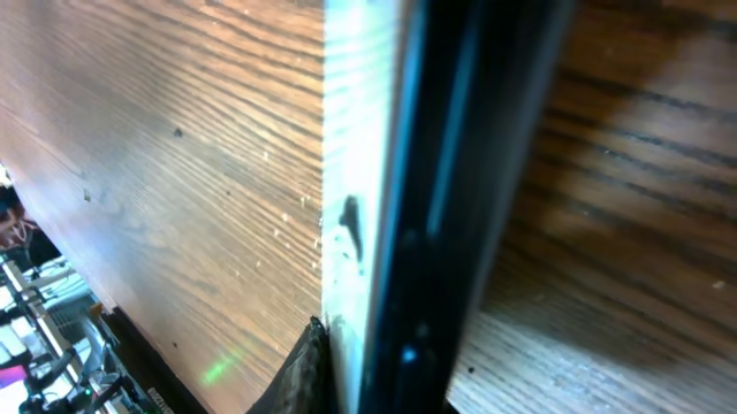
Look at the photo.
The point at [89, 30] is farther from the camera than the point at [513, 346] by 8.5cm.
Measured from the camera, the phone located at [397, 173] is 7.2cm away.
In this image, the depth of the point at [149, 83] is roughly 15.9cm.
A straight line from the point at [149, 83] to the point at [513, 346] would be 17.0cm long.
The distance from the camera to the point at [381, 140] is 7.5cm.
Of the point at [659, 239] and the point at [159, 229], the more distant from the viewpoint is the point at [159, 229].
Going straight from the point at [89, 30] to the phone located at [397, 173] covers 19.0cm.
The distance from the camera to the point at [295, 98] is 10.7cm.
